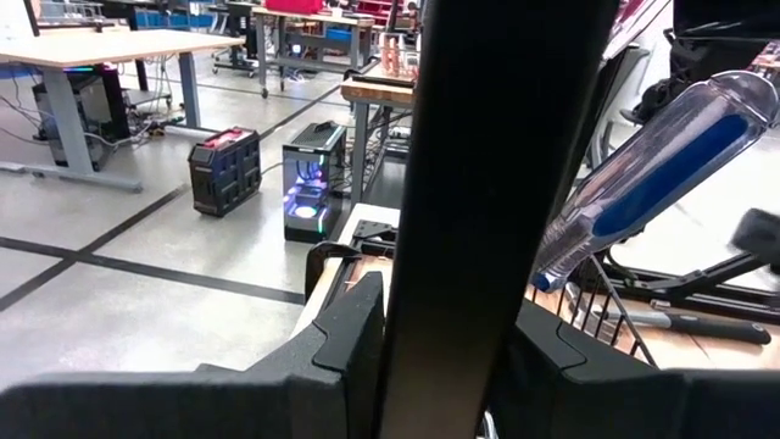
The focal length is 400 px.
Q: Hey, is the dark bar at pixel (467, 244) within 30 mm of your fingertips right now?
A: No
